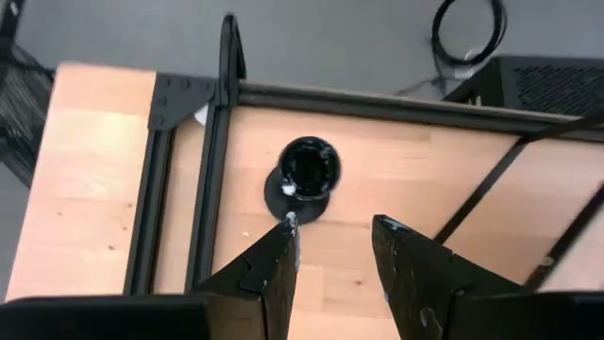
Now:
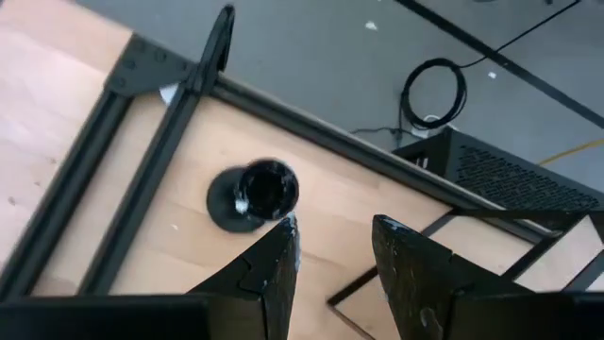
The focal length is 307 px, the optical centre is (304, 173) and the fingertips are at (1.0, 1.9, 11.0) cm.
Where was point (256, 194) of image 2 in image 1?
[303, 177]
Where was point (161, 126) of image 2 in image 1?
[205, 146]
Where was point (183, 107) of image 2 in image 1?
[218, 123]
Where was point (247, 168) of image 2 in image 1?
[284, 153]
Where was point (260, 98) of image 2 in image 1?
[285, 91]
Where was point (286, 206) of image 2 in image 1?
[332, 178]
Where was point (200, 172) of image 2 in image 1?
[252, 177]
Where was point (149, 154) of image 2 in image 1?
[203, 175]
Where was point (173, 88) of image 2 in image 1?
[204, 109]
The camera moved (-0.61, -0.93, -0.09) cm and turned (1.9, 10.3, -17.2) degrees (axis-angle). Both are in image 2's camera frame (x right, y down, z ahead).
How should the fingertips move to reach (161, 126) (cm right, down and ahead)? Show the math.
Same point in image 1: (205, 146)
Lens distortion: small
Corrected for the turn = (205, 146) rotated by (-1.9, -10.3, 17.2) degrees = (153, 116)
Parallax in y = 116 - 126 = -10 px
Pixels from centre = 116 - 173 = -57 px
Depth = (focal length * move down - pixels from centre * move ahead) / parallax = (307 * (-0.93) - (-57) * (-0.09)) / (-10) = (-285.51 - 5.13) / (-10) = -290.64 / (-10) = 29.1 cm
Right of the camera: about -13.7 cm
Down from the camera: about -4.5 cm
Offset = (right, down, depth) - fingertips = (-13.7, -4.5, 29.1) - (1.0, 1.9, 11.0) = (-14.7, -6.4, 18.1) cm
Between the fingers? no
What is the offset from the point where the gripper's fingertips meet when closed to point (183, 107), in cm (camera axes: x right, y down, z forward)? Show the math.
Same point in image 1: (218, 123)
Lens distortion: small
Corrected for the turn = (218, 123) rotated by (-1.9, -10.3, 17.2) degrees = (175, 97)
Parallax in y = 97 - 107 = -10 px
Pixels from centre = 97 - 173 = -76 px
Depth = (focal length * move down - pixels from centre * move ahead) / parallax = (307 * (-0.93) - (-76) * (-0.09)) / (-10) = (-285.51 - 6.84) / (-10) = -292.35 / (-10) = 29.2 cm
Right of the camera = (x - centre x) * depth / focal length = (183 - 304) * 29.2 / 307 = -11.5 cm
Down from the camera = (y - centre y) * depth / focal length = (107 - 173) * 29.2 / 307 = -6.3 cm
Offset = (right, down, depth) - fingertips = (-11.5, -6.3, 29.2) - (1.0, 1.9, 11.0) = (-12.5, -8.2, 18.2) cm
Between the fingers? no
